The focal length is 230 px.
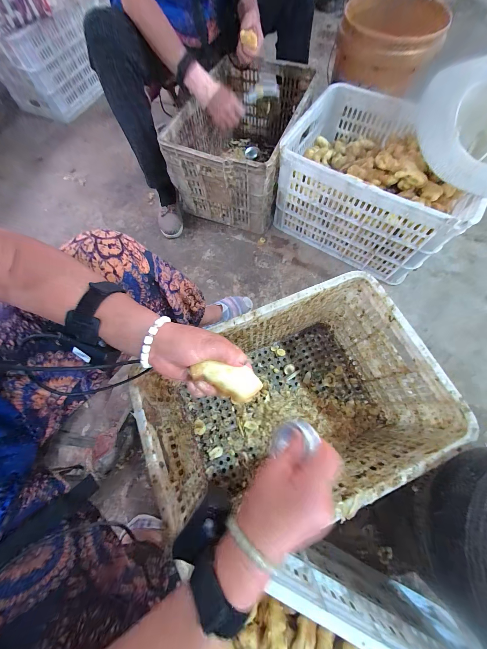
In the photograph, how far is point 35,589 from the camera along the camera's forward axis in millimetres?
265

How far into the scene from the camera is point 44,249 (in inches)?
10.54

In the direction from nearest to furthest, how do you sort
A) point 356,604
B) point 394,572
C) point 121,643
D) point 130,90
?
point 121,643, point 356,604, point 394,572, point 130,90

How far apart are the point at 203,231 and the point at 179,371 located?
2.394 ft

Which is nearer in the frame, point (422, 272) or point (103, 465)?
point (103, 465)

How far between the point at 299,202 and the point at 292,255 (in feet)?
0.57

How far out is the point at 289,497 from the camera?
212mm

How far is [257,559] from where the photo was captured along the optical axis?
19.3cm

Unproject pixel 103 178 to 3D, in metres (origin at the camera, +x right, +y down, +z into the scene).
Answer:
(-0.610, -0.637, 1.010)

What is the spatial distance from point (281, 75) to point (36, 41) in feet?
3.31

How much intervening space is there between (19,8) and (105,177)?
59.0 centimetres

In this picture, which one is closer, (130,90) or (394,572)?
(394,572)

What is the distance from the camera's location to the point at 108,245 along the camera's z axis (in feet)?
1.05

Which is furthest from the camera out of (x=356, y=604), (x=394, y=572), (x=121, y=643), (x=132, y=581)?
(x=394, y=572)

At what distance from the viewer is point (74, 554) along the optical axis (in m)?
0.31

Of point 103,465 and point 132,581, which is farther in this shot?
point 103,465

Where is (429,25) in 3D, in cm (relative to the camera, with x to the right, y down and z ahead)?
(62.2, -100.0, 77.4)

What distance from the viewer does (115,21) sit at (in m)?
0.52

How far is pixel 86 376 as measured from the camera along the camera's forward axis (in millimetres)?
407

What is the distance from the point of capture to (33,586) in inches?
10.50

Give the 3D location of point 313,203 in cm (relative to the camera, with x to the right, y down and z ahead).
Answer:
(21.3, -37.0, 70.9)

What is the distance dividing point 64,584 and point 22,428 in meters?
0.19

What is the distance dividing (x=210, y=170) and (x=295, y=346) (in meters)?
0.58
